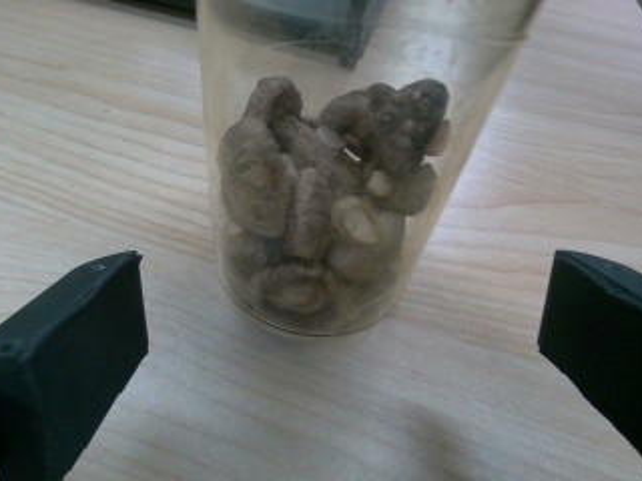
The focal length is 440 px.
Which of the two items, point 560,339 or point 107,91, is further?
point 107,91

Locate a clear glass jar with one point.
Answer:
(324, 169)

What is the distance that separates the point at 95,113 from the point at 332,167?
0.142 metres

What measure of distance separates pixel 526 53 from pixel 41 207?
286mm

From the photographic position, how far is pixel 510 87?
247 millimetres

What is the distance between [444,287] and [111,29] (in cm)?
22.2

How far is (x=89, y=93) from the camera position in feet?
0.635

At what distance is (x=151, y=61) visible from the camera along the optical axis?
0.218 m

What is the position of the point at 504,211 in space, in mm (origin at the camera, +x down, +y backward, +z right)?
(-12, -178, 74)

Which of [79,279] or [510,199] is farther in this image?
[510,199]

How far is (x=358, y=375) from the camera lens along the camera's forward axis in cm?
12.3

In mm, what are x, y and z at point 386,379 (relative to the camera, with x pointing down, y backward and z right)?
(39, -124, 18)

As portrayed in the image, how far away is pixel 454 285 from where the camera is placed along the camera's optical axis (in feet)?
0.491

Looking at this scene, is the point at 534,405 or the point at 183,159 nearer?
the point at 534,405

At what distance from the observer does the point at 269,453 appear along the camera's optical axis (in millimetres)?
107

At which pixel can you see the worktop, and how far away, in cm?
[31, 149], 16.5 cm

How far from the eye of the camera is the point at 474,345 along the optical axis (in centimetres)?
13.5

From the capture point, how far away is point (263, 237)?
107 millimetres
